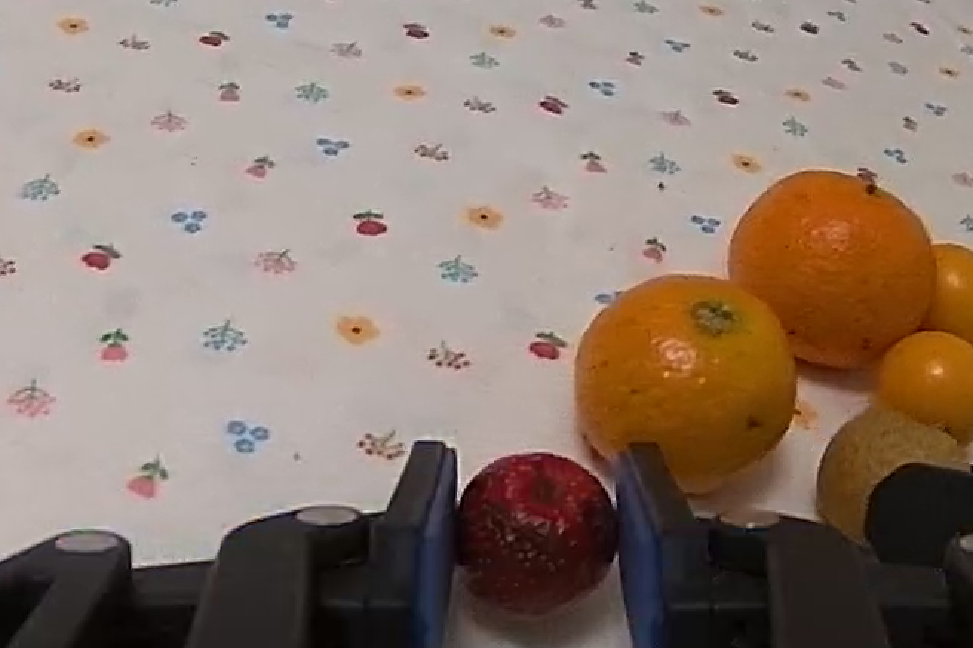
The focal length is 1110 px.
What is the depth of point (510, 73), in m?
0.294
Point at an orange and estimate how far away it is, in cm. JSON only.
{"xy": [688, 371], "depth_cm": 17.6}
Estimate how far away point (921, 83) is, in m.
0.355
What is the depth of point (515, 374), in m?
0.207
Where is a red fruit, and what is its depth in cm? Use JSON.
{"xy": [533, 518], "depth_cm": 14.2}
